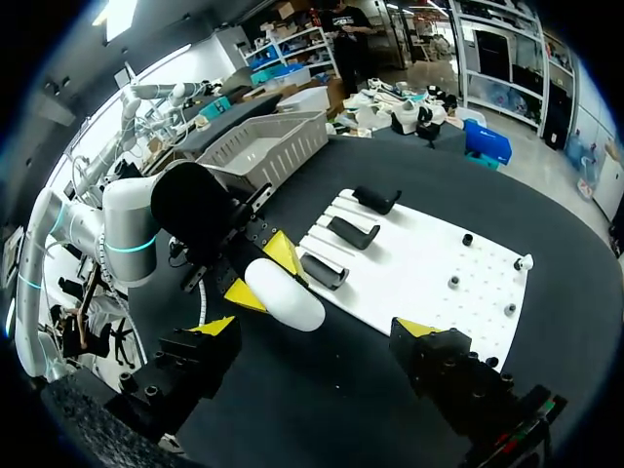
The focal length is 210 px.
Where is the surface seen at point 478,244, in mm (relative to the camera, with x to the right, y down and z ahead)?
(198, -1, 195)

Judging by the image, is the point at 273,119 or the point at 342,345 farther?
the point at 273,119

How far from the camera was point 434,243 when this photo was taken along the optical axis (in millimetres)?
218

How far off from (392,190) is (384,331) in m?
0.210

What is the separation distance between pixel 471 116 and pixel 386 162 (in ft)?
4.300

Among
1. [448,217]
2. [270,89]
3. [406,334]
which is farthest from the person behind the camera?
[270,89]

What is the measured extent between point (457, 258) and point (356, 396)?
0.187 metres

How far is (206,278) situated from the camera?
323 mm

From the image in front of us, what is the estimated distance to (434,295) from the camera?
7.36 inches

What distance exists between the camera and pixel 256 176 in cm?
34.2

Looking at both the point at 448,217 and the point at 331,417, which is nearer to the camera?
the point at 331,417

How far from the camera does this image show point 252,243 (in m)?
0.153

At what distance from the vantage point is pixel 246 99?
254.4 cm

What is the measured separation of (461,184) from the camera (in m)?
0.259

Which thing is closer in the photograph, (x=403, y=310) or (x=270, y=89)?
(x=403, y=310)

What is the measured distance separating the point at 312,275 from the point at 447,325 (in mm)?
157

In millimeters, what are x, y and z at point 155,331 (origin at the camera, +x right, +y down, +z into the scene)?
(-327, 176, 297)

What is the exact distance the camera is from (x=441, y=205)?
25.3 centimetres

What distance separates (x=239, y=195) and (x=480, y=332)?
490 millimetres

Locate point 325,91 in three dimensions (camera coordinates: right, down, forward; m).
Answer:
(0.079, -1.358, 1.446)

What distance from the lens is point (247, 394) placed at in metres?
0.194

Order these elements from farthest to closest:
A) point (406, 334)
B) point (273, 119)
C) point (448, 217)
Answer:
point (273, 119) → point (448, 217) → point (406, 334)

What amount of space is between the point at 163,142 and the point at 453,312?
11.143 feet
